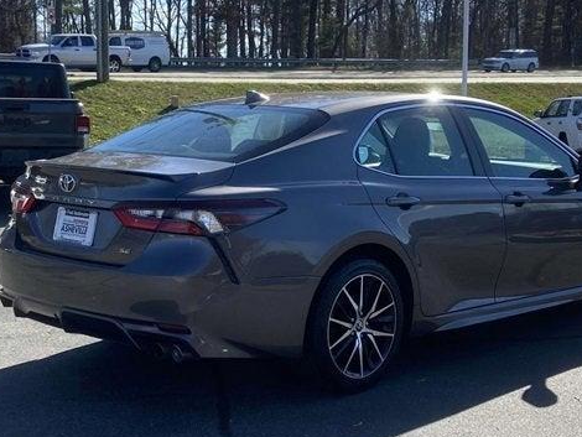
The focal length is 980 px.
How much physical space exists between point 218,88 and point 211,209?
27516 mm

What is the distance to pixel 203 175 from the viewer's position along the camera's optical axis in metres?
4.93

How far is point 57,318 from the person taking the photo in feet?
16.8

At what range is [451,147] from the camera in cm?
607

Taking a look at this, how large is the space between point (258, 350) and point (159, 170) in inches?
41.3

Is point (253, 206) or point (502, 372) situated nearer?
point (253, 206)

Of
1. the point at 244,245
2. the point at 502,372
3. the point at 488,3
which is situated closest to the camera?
the point at 244,245

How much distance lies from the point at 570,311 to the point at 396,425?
306cm

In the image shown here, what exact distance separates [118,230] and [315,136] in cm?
123

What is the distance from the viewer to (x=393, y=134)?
5.78 m

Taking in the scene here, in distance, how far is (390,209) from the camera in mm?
5454

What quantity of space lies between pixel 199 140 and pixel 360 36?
71293 mm

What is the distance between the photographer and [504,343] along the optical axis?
6579mm

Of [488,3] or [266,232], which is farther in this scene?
[488,3]

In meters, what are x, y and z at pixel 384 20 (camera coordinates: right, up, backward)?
(7.09, 15.03, -74.08)

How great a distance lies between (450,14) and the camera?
244ft

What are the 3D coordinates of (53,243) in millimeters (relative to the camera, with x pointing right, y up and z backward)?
(-1245, -130, -5189)

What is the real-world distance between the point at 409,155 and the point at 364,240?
79cm

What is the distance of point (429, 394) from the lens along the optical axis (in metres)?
5.45

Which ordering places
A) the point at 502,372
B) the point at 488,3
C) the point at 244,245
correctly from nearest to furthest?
the point at 244,245 → the point at 502,372 → the point at 488,3

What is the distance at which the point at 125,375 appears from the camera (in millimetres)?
5687

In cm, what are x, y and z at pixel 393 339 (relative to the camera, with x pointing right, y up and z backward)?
(58, -69, -555)

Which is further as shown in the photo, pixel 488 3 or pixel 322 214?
pixel 488 3
